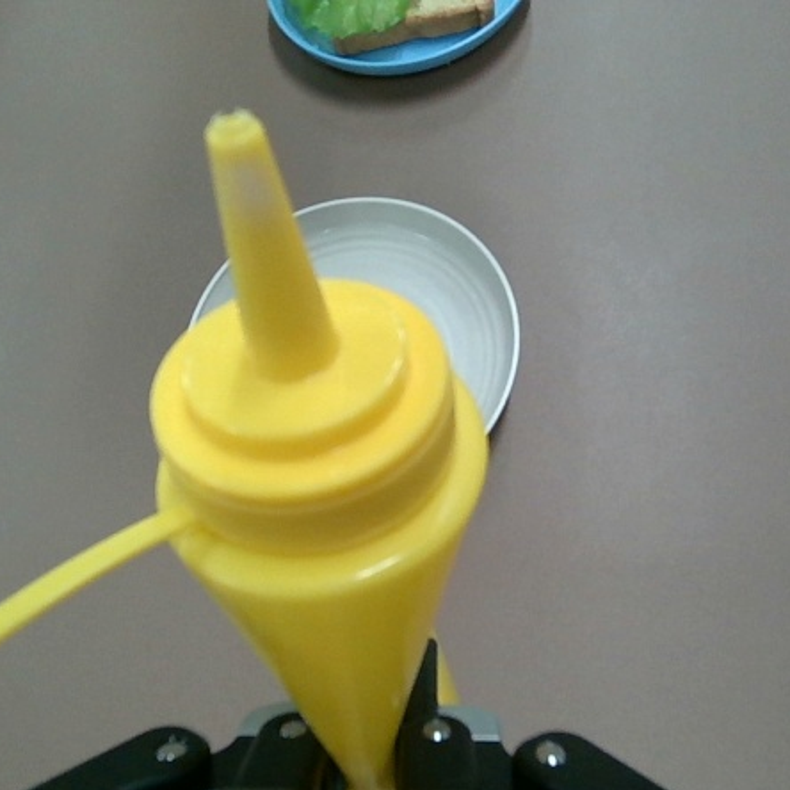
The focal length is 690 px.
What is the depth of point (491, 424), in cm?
36.7
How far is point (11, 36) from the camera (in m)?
0.546
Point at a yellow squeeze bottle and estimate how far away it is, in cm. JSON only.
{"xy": [322, 436], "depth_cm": 7.9}
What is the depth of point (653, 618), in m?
0.350
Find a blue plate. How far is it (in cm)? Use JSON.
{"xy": [420, 54], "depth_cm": 47.0}
